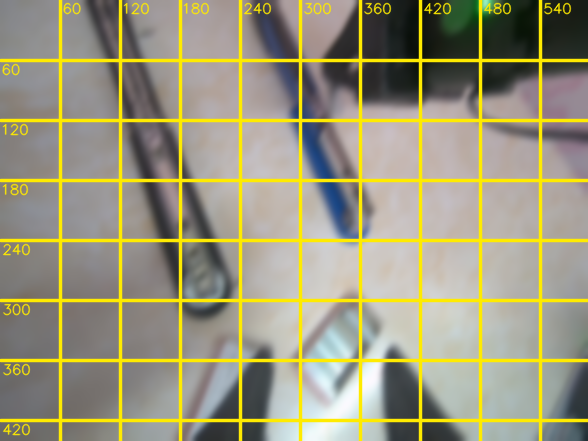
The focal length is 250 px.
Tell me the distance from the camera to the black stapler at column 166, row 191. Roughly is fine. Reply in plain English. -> The black stapler at column 166, row 191 is at a depth of 18 centimetres.
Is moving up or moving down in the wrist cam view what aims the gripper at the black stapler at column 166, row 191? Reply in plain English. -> Aiming the end effector at the black stapler at column 166, row 191 requires, in the camera image, a move up.
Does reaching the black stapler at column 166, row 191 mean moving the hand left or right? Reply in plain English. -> To grasp the black stapler at column 166, row 191, the jaws have to slide left.
